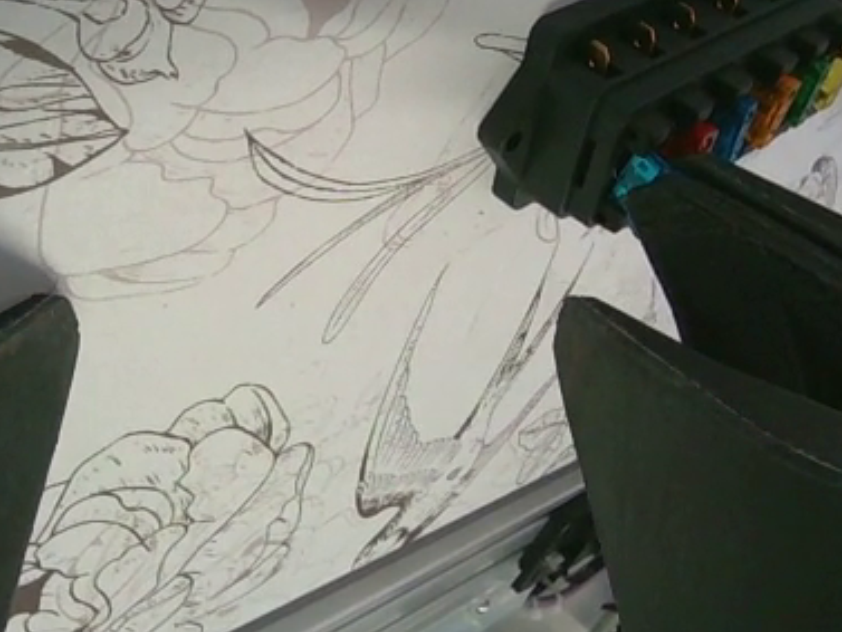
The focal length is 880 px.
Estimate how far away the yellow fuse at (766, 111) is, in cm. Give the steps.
Actual size ~ 1.9 cm
Opposite edges: (750, 145), (786, 73)
Size in the image = sqrt((786 - 750)**2 + (145 - 73)**2) = 80 px
Distance = focal length * actual size / size in the image = 880 * 1.9 / 80 = 20.9 cm
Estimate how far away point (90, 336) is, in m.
0.162
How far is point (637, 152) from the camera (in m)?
0.187
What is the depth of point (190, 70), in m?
0.139
